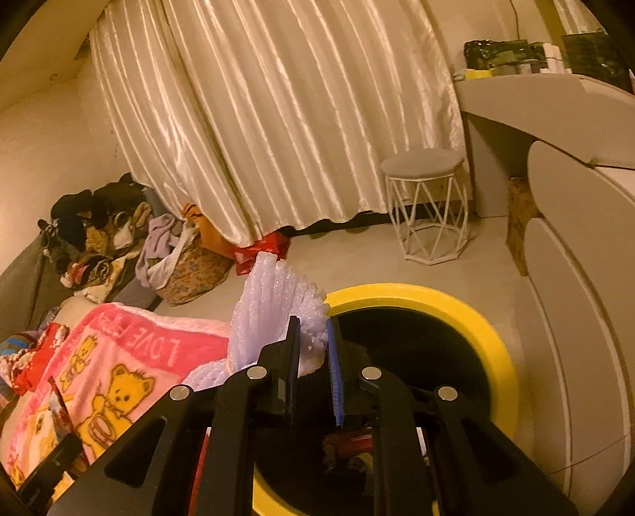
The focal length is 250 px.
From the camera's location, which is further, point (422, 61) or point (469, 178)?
point (469, 178)

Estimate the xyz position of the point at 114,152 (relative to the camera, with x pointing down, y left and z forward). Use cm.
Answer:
(-91.7, 172.8, 146.3)

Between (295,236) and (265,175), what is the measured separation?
18.75 inches

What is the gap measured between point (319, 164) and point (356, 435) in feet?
3.809

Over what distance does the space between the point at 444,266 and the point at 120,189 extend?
7.271 ft

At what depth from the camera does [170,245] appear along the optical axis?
1.332m

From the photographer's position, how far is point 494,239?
3.242 ft

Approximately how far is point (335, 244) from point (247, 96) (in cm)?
96.0

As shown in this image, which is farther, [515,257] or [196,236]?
[196,236]

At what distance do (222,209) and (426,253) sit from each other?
3.702 ft

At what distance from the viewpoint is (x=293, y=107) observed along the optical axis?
105.4cm

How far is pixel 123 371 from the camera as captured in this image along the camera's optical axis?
12.51 inches

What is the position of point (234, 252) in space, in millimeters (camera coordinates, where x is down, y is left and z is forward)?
(-35, 528, 1526)

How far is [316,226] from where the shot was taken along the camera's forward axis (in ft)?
5.095

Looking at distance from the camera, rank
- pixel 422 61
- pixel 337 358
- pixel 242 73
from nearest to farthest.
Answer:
pixel 337 358, pixel 422 61, pixel 242 73

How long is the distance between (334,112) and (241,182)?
0.662m

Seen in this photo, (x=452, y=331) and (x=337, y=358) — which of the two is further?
(x=452, y=331)

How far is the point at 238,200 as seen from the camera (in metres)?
1.408

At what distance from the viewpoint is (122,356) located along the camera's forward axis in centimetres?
34.1

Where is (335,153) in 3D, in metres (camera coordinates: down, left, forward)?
(-0.521, -0.092, 1.169)

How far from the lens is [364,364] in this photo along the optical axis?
0.272 ft

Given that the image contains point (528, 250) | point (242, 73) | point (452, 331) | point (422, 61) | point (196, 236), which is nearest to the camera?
point (452, 331)

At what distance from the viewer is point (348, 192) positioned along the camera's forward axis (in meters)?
1.282
